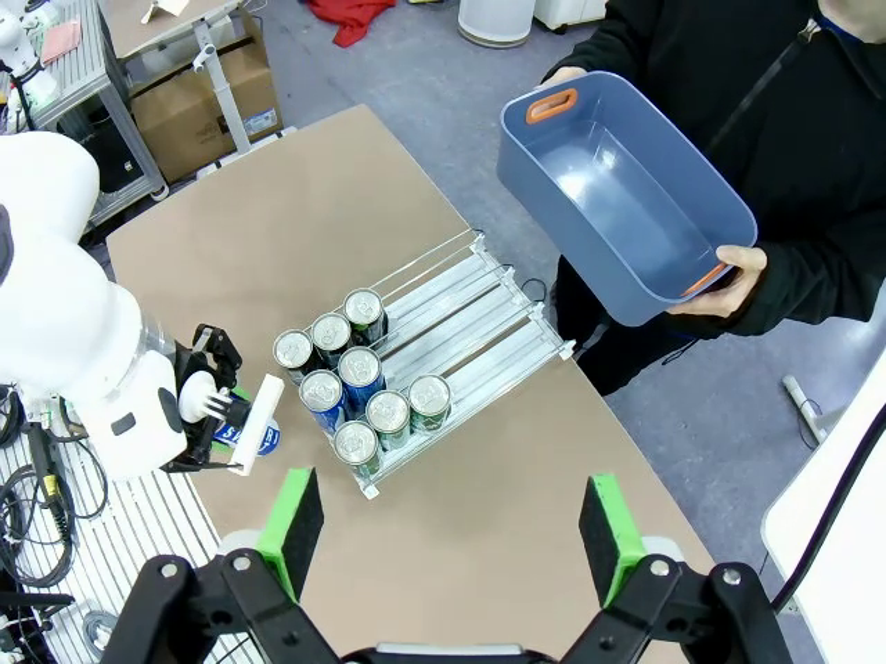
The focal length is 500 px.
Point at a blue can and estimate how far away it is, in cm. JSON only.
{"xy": [362, 374], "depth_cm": 58.5}
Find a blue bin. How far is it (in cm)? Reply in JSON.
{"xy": [626, 197], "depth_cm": 58.8}
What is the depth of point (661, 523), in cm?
66.9
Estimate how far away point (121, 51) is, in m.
1.142
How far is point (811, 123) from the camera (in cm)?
40.8
